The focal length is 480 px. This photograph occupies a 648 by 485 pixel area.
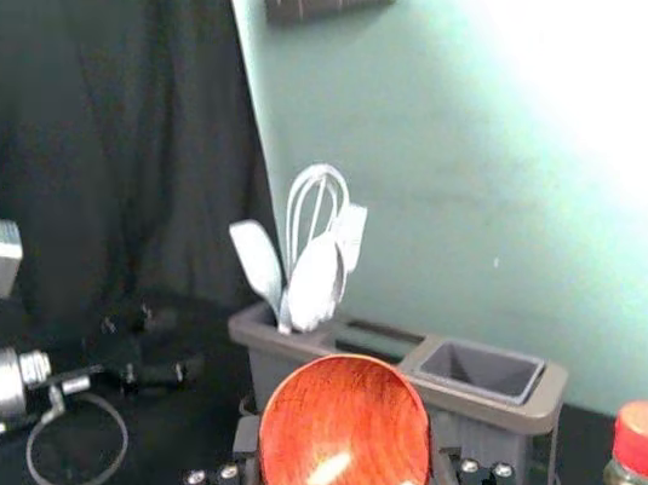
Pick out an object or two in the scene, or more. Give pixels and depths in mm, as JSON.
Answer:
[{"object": "dark curtain", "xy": [72, 122], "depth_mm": 796}]

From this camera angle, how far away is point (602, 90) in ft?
2.194

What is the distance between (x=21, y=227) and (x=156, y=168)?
263 mm

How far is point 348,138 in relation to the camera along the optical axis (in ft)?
3.048

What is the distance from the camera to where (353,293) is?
1.034 metres

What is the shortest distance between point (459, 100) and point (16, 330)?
0.827 meters

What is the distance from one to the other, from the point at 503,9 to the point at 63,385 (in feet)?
2.441

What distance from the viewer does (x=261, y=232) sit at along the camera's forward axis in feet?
1.320

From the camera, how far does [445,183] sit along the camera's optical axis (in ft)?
2.753

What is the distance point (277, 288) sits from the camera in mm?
391

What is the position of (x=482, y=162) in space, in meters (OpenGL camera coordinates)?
(0.260, 0.131, -0.792)

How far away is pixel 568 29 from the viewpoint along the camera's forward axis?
673 mm

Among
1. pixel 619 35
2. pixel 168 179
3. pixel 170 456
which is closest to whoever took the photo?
pixel 170 456

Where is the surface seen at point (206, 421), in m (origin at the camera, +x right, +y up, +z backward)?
(-0.128, -0.195, -0.508)

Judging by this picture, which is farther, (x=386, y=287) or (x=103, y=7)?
(x=386, y=287)

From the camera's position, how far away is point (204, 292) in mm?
1020

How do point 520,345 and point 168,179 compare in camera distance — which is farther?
point 168,179

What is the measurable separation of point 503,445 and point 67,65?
83.8cm
